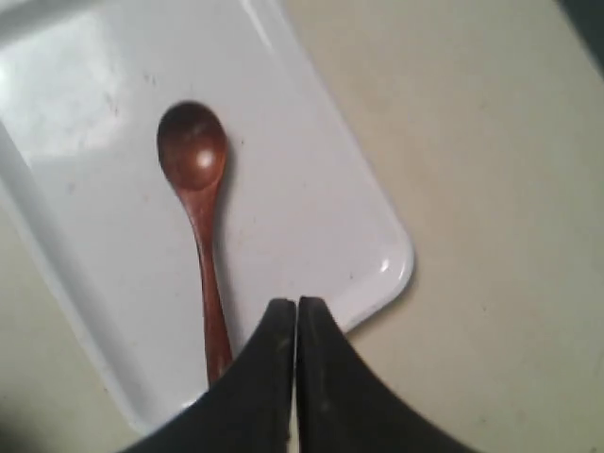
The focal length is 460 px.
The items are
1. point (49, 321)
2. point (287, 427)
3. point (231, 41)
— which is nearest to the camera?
point (287, 427)

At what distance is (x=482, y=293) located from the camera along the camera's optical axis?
30.6 cm

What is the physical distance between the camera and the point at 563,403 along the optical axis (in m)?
0.31

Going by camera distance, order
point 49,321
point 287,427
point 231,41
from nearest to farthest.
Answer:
point 287,427, point 49,321, point 231,41

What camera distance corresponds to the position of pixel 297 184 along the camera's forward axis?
0.29m

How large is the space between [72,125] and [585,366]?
0.36m

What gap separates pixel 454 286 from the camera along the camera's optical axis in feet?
0.99

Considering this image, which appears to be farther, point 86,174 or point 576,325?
point 576,325

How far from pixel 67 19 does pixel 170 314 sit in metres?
0.18

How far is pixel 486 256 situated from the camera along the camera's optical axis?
0.31 metres

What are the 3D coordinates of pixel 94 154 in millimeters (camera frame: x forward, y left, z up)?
(270, 119, 31)

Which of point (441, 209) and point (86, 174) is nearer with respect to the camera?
point (86, 174)

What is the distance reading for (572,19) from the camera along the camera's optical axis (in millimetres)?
341

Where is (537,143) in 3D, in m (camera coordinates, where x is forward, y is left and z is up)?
(0.325, -0.164, 0.044)

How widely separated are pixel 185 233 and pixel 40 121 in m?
0.10

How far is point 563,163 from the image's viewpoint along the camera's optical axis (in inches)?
12.87

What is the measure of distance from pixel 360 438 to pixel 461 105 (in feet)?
0.96

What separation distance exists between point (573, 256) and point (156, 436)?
0.33 meters

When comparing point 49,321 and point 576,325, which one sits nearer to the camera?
point 49,321

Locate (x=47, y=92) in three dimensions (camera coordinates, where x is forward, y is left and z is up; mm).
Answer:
(269, 145, 66)

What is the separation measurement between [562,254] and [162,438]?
32.4 centimetres

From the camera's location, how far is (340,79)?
0.30m

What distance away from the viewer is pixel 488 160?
1.041ft
